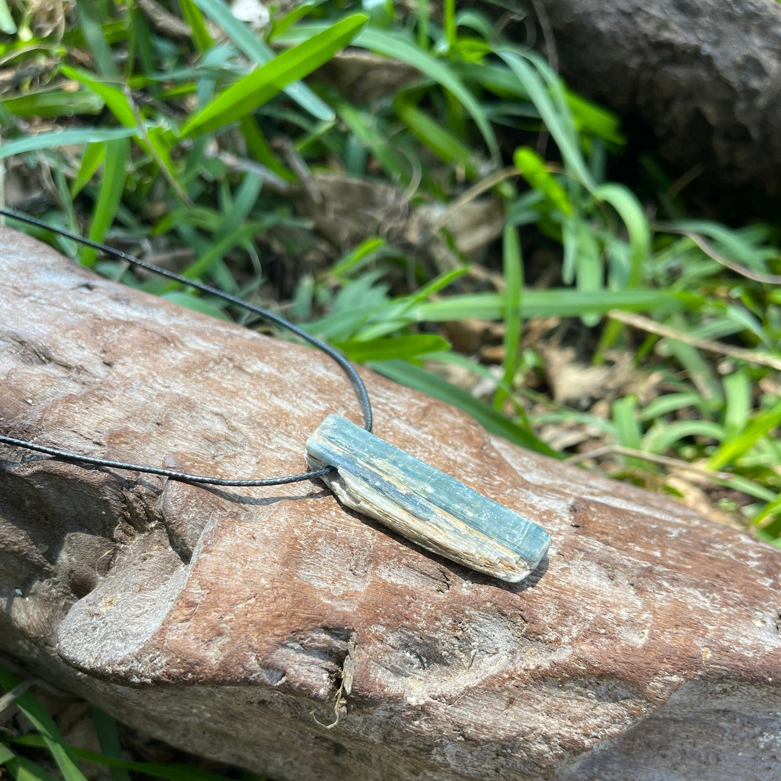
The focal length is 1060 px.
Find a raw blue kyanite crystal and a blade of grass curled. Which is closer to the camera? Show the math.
Raw blue kyanite crystal: pixel (426, 501), depth ≈ 19.6 cm
Blade of grass curled: pixel (273, 75), depth ≈ 24.7 cm
Compare the depths: 19.6 < 24.7
Closer to the camera: raw blue kyanite crystal
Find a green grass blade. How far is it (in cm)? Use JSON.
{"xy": [552, 304], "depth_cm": 27.7}
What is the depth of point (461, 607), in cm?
19.2
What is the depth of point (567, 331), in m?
0.312
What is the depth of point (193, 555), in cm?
18.9
